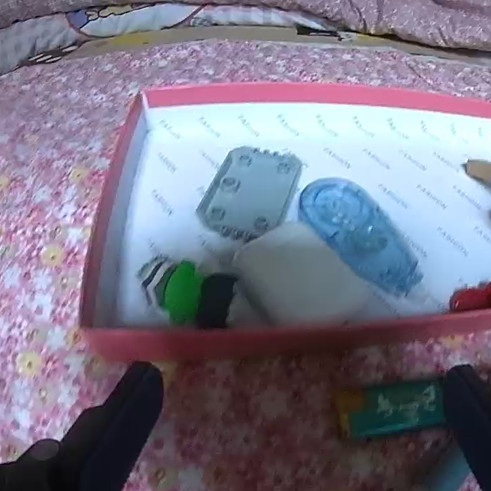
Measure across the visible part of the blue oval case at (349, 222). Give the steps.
True size: about 7.7 cm
Edge pixels: (310, 183), (414, 286)
Size in pixels = sqrt((414 - 310)^2 + (286 - 183)^2) = 146 px
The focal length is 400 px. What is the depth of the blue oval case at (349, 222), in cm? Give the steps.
Distance = focal length * true size / size in pixels = 400 * 7.7 / 146 = 21.1 cm
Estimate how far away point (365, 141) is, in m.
0.268
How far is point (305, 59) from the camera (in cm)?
44.1
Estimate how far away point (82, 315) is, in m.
0.136
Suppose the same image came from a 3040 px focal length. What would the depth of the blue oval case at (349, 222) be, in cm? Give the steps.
Distance = focal length * true size / size in pixels = 3040 * 7.7 / 146 = 160.3 cm
